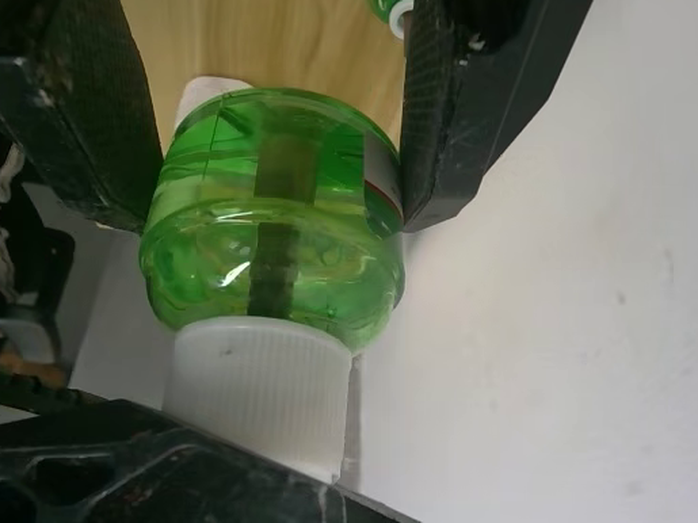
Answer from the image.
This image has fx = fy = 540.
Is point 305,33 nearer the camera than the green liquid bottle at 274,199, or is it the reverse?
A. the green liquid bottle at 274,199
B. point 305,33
A
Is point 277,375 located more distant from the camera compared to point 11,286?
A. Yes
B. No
B
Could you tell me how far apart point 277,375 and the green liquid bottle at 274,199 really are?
0.9 inches
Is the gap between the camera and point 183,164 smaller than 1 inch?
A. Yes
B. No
B
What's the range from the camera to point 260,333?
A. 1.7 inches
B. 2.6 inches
B
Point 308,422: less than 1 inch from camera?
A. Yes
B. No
B
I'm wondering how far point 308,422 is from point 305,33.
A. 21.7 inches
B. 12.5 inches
B
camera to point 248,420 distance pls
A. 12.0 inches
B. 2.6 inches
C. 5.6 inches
B
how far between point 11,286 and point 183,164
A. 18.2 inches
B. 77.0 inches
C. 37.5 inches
C
